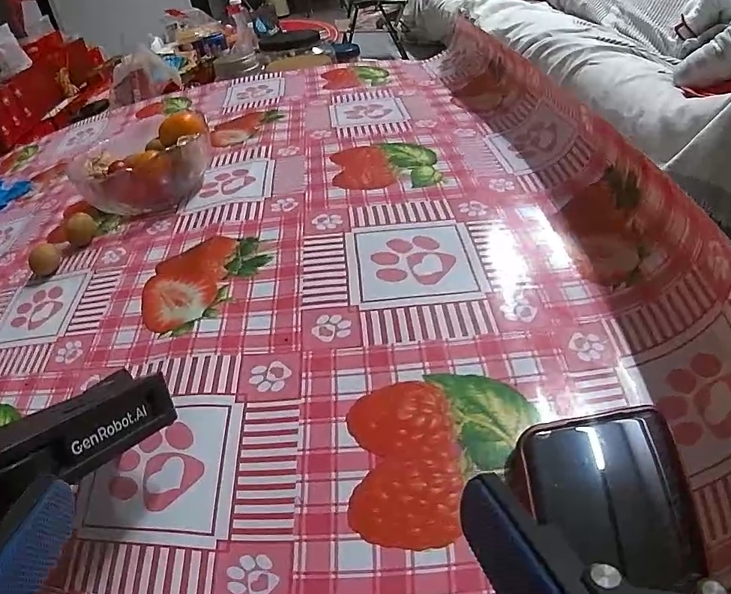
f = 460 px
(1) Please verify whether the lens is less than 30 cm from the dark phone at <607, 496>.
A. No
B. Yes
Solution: B
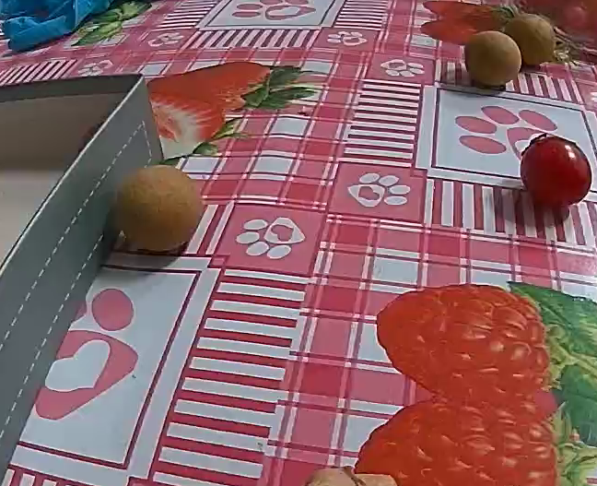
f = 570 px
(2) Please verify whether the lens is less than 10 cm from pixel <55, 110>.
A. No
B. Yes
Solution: A
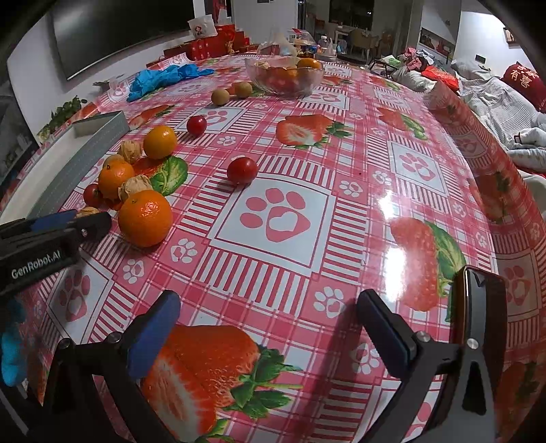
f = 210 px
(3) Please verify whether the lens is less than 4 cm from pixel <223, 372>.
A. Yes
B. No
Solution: B
